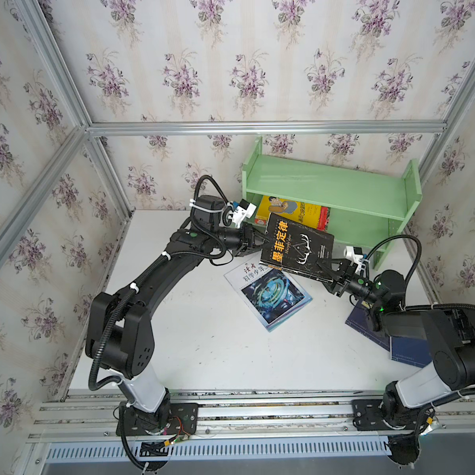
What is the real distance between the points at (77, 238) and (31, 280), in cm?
22.4
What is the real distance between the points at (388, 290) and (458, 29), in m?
0.75
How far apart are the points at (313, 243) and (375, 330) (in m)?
0.27
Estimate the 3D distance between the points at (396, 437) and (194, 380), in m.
0.56
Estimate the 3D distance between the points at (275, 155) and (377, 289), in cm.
64.1
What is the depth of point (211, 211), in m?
0.67
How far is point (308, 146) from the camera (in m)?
1.09
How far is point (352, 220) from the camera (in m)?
1.04
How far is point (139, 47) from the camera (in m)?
0.85
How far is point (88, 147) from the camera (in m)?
0.98
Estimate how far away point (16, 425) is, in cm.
68.2
